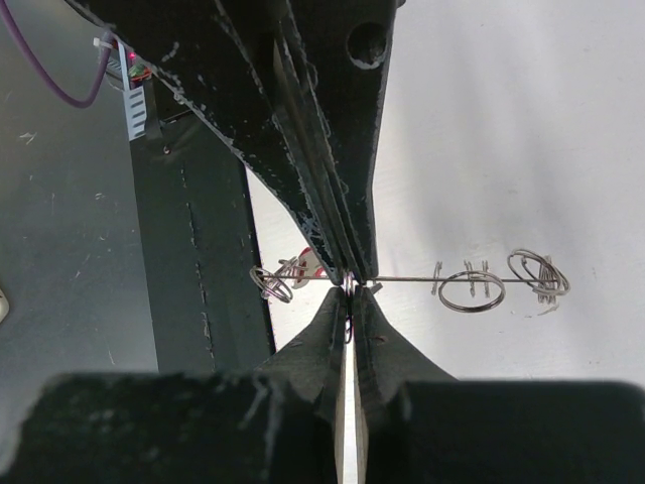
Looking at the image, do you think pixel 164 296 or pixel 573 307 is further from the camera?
pixel 164 296

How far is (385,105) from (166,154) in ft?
0.771

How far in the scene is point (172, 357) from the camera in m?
0.442

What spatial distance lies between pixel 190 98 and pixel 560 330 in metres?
0.317

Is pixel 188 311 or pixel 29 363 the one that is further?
pixel 29 363

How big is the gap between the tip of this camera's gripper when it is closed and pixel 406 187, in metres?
0.234

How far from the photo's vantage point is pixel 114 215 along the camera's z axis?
48.7 cm

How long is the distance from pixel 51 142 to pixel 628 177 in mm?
594

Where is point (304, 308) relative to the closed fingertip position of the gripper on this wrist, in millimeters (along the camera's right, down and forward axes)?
(-25, 40, 244)

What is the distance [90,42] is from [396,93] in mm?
379

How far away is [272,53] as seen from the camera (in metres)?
0.084

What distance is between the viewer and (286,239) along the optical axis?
0.404m

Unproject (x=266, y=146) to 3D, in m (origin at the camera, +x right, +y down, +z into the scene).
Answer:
(-0.012, -0.021, 0.098)

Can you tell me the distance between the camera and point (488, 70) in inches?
13.65

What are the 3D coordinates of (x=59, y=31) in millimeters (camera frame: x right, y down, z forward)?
(-314, -252, 545)

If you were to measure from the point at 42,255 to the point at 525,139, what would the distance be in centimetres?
52.9

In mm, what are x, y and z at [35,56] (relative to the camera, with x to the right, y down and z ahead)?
(-349, -226, 556)

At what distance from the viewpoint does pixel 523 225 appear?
326mm

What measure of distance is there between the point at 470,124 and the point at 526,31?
0.279 feet

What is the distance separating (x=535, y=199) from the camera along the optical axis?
1.065 ft

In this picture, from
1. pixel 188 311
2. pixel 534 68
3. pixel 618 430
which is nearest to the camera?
pixel 618 430

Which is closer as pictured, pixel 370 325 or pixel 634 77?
pixel 370 325

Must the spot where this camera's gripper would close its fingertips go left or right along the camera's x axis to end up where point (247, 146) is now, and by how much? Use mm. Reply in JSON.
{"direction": "left", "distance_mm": 26}

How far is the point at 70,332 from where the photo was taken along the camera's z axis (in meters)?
0.499

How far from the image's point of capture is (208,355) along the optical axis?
16.75 inches

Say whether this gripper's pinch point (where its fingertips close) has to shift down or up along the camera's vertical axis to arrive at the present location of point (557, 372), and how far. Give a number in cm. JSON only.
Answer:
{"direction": "down", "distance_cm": 7.8}

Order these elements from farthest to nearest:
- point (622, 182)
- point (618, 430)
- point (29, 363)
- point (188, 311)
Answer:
1. point (29, 363)
2. point (188, 311)
3. point (622, 182)
4. point (618, 430)
